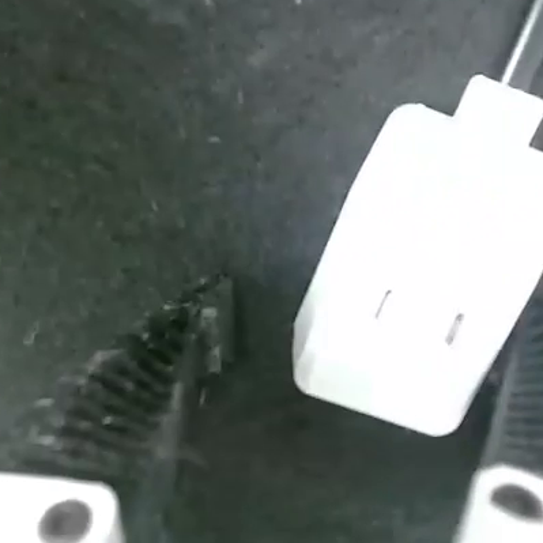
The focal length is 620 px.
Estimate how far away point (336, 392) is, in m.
0.108
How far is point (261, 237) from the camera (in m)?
0.113
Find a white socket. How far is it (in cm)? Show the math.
Location: (436, 267)
Edges: (367, 413), (507, 88)
Size in the image = √((507 - 367)² + (413 - 88)²) = 354 px
Real size ≈ 6.0 cm
Depth = focal length · real size / size in the image = 620 · 6.0 / 354 = 10.5 cm
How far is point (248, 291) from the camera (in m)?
0.116
